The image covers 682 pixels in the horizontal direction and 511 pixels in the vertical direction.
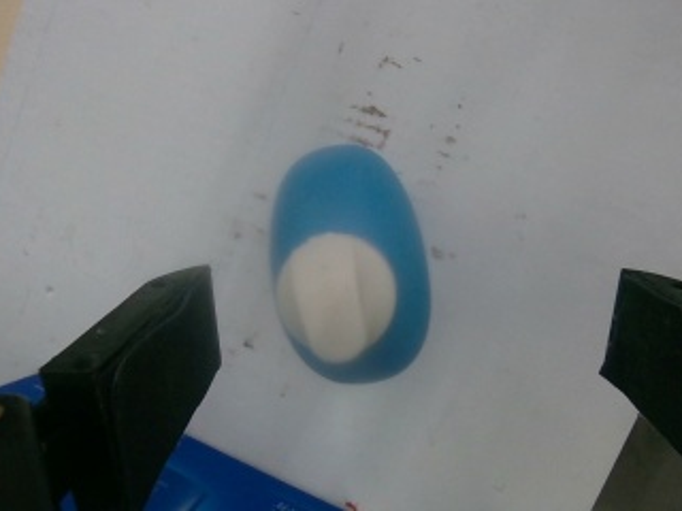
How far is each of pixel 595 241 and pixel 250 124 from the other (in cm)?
24.3

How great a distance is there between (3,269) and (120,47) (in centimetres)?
18.5

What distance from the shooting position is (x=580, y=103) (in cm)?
28.8

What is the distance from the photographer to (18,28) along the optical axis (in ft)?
1.127

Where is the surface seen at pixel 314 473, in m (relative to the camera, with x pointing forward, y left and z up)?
(0.324, 0.018, -0.153)

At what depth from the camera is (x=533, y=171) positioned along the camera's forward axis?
295mm

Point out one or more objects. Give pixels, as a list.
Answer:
- bottle (382, 213)

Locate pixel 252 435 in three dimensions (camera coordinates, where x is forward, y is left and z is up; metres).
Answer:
(0.329, 0.062, -0.127)

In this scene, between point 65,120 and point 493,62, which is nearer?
point 493,62

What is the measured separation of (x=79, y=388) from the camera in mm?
62

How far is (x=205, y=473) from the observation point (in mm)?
304

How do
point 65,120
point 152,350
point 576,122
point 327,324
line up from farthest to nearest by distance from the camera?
point 65,120, point 576,122, point 327,324, point 152,350

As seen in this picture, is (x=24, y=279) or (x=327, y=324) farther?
(x=24, y=279)

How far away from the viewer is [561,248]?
294 millimetres

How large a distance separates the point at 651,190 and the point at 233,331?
293 mm

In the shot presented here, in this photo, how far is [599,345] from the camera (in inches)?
11.53

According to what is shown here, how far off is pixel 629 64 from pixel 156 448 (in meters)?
0.334

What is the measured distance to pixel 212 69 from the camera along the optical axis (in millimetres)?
324
